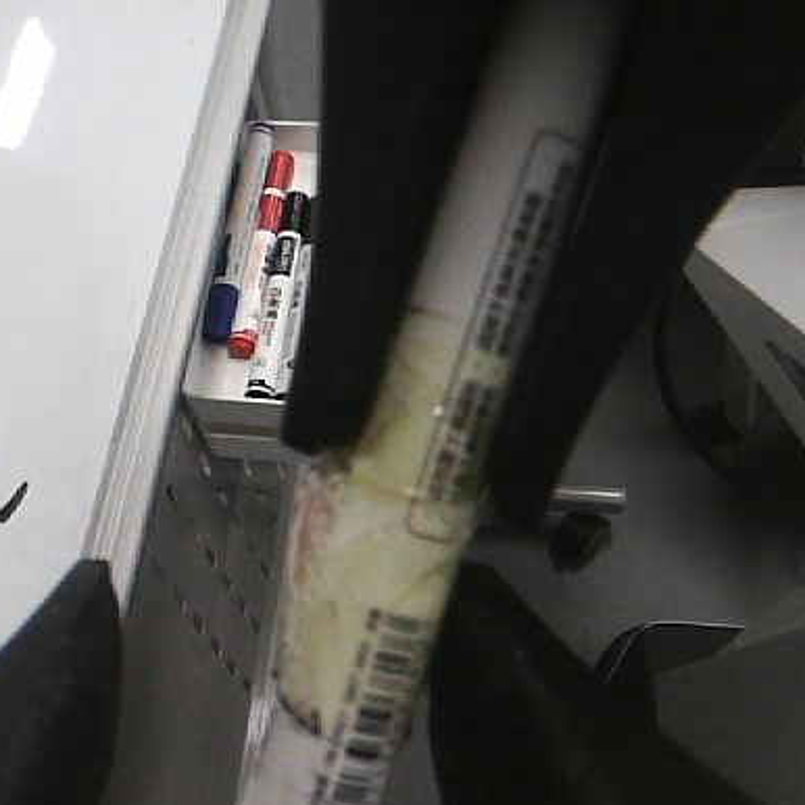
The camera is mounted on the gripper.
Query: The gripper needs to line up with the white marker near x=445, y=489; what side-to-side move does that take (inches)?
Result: right by 0.7 inches
